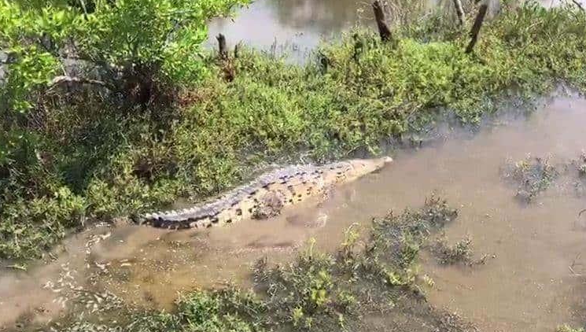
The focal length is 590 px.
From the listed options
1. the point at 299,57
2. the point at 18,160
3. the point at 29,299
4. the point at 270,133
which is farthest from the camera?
the point at 299,57

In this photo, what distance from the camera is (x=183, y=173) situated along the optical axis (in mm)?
7485

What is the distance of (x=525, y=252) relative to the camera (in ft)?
21.7

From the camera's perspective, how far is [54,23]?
5.99 metres

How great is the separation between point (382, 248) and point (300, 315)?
139cm

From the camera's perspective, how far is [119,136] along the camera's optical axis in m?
7.70

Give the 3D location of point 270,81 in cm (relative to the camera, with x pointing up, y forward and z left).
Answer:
(135, 948, 35)

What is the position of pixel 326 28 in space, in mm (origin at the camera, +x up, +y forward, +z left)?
(2778, 12018, -683)

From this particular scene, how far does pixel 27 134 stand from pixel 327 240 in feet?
12.1

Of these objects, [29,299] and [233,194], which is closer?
[29,299]

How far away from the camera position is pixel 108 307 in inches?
231

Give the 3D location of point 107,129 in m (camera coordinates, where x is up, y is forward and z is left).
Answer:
(0.48, 7.74, 2.45)

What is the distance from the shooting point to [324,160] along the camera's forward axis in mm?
8185

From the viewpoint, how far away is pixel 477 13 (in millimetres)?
11232

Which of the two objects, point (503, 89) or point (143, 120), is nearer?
point (143, 120)

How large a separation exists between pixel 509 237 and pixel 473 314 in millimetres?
1338

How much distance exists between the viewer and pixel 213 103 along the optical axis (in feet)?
28.2

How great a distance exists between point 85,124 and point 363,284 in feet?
14.0

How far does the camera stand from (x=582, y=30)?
11.1 metres

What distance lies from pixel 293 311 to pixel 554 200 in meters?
3.76

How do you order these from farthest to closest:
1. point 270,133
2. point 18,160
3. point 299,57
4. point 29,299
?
point 299,57
point 270,133
point 18,160
point 29,299

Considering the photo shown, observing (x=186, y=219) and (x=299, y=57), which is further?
(x=299, y=57)

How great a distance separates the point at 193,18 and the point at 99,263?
9.77 ft
